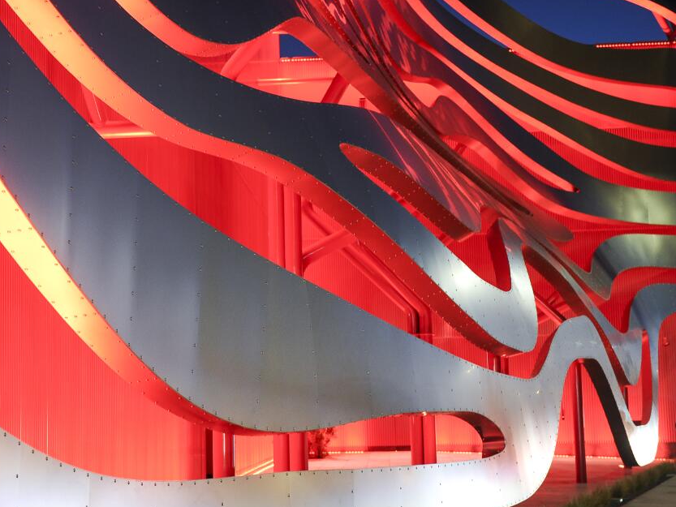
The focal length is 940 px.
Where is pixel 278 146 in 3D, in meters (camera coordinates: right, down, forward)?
(-0.58, -1.04, 9.13)

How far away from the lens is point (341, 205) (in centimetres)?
1013

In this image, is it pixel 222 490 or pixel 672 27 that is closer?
pixel 222 490

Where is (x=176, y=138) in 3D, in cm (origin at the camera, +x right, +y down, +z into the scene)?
(-140, -100, 811)

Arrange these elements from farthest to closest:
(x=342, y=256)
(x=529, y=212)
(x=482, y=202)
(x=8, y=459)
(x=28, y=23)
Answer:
(x=342, y=256) > (x=529, y=212) > (x=482, y=202) > (x=28, y=23) > (x=8, y=459)

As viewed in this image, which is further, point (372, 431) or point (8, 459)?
point (372, 431)

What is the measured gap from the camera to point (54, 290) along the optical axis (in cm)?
625

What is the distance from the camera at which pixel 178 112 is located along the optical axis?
783 centimetres

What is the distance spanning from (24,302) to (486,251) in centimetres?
1869

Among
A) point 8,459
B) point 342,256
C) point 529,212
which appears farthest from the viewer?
point 342,256

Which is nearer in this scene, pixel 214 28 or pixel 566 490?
pixel 214 28

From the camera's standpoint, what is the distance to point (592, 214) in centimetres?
2285

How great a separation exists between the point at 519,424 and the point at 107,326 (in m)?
8.20

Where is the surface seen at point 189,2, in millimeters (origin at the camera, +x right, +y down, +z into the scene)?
(-1361, -2298, 8570)

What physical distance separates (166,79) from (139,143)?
3593 millimetres

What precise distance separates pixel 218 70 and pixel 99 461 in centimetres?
571

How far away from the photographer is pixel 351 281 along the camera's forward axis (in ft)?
86.6

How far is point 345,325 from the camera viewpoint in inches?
366

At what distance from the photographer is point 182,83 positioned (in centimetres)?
793

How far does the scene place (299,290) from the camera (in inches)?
344

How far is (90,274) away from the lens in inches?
248

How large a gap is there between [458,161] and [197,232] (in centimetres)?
966

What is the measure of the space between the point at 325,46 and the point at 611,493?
8929mm
